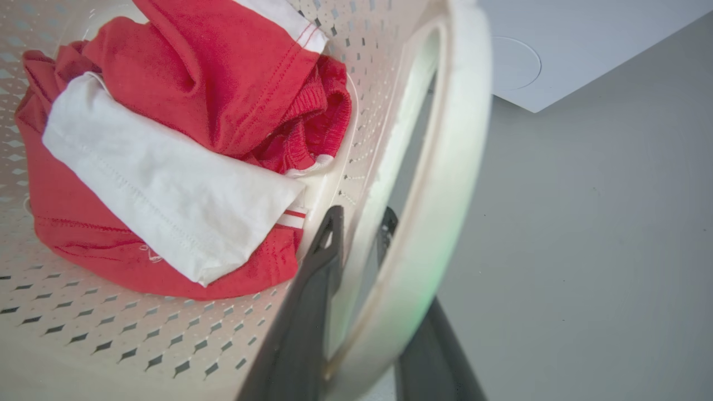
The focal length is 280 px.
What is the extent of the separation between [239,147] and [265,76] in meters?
0.05

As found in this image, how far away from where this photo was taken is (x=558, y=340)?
41.5 cm

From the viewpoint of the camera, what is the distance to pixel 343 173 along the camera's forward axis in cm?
20.5

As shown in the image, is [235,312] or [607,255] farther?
[607,255]

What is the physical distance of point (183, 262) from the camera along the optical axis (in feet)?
0.52

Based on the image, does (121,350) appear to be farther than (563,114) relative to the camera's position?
No

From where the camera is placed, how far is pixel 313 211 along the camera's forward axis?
205 millimetres

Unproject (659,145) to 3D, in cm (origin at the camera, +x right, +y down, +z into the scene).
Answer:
(54.7, -9.5, 46.4)

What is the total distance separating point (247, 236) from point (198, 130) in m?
0.07

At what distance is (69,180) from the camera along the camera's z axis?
0.514ft

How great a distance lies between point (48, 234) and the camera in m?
0.16

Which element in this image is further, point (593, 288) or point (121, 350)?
point (593, 288)

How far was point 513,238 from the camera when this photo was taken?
17.14 inches

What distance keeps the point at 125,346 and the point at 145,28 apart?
0.612 feet

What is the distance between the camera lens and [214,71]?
0.17 metres

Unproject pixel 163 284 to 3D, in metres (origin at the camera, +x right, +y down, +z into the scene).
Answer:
(-0.119, 0.053, 0.169)

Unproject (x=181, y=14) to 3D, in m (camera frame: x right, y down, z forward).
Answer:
(-0.108, -0.115, 0.167)

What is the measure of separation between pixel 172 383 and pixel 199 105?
15.1 centimetres

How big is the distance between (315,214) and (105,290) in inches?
5.49

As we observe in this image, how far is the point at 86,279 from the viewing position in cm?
16.7

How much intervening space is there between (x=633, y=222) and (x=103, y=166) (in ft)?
2.24
